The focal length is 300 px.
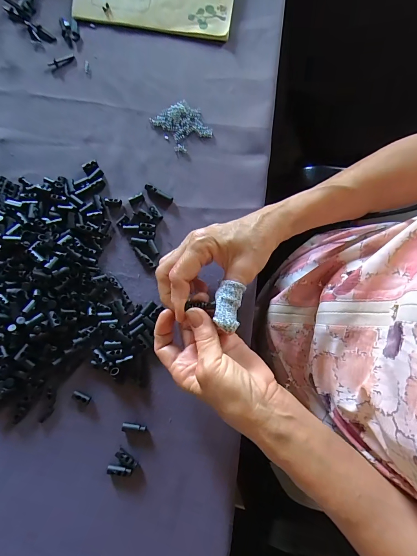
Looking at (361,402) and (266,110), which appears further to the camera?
(266,110)

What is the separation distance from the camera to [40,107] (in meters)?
0.377

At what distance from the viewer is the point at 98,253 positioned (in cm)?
33.6

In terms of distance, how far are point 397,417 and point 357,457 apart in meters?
0.082

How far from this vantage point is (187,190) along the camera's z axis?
35.6 centimetres

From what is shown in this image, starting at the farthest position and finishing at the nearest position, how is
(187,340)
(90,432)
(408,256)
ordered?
(90,432) → (187,340) → (408,256)

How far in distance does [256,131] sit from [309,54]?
0.267m

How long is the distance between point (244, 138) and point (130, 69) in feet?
0.572

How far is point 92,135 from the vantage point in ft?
1.216

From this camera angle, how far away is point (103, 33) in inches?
15.41

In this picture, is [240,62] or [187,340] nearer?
[187,340]

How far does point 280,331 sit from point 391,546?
18.6cm

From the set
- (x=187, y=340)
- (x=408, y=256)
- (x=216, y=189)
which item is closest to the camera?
(x=408, y=256)

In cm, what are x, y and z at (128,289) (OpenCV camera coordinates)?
(-9.0, 1.3, 33.3)

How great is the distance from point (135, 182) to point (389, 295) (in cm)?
29.1

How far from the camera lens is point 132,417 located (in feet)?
1.010

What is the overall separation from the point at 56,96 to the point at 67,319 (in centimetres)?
28.7

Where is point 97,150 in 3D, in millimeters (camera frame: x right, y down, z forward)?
(-138, -157, 366)

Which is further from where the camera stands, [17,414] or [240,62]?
[240,62]

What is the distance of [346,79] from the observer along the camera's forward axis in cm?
54.1

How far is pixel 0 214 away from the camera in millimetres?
335

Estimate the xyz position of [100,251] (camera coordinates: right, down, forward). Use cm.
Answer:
(-12.3, -3.0, 33.8)

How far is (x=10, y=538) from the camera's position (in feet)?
0.972
